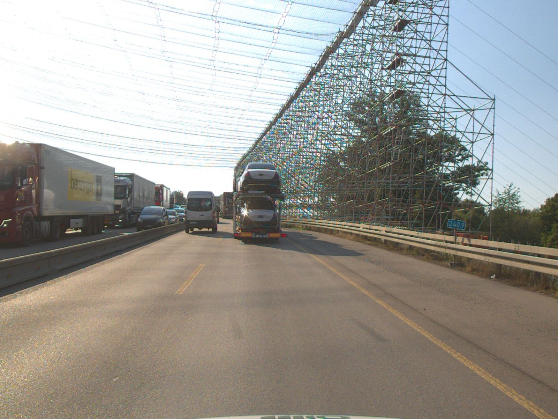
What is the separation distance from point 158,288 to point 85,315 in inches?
113

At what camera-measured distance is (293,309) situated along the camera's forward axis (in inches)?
362

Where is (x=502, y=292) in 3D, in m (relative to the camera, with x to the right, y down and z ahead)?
(4.59, 1.63, 11.61)

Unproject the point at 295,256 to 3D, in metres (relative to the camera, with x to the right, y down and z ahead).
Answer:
(0.60, 1.60, 19.90)

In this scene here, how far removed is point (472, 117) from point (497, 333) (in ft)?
91.1

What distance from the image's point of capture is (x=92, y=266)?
1546cm

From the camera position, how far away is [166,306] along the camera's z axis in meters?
9.13

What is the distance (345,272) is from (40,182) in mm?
14397

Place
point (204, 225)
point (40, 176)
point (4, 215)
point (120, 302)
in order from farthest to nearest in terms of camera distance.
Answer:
1. point (204, 225)
2. point (40, 176)
3. point (4, 215)
4. point (120, 302)

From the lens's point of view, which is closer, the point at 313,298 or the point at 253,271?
the point at 313,298

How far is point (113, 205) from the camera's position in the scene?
36.3 m

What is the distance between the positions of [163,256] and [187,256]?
800mm

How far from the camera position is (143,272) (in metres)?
14.1

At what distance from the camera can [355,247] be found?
2609 centimetres

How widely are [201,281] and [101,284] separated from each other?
2134 millimetres

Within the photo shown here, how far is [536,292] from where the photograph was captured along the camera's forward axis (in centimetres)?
1173

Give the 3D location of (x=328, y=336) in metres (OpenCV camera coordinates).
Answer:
(0.64, 1.53, 7.19)

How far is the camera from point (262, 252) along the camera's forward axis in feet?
71.4

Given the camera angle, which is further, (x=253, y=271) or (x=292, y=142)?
(x=292, y=142)

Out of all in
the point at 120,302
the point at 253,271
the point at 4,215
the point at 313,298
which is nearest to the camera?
the point at 120,302

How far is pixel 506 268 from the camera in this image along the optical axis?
15.4 meters

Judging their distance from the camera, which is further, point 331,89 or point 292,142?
point 292,142

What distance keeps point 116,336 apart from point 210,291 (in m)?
4.16
